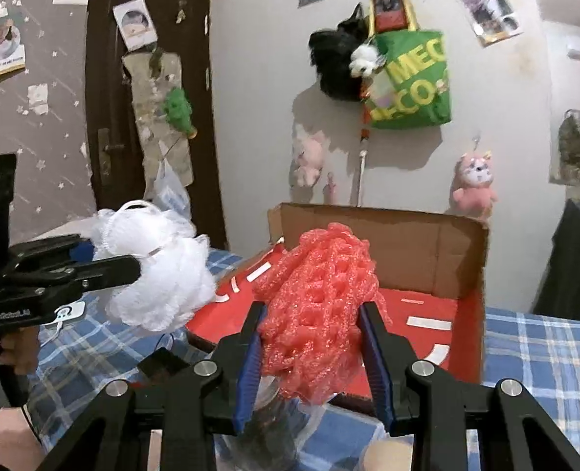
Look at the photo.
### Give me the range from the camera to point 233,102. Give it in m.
I'd estimate 1.596 m.

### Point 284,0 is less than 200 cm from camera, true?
yes

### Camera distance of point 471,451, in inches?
Roughly 7.4 in.

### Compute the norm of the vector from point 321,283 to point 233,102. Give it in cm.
Just about 170.9 cm.

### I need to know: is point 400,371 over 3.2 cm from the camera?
yes

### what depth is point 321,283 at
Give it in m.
0.112 m or so.

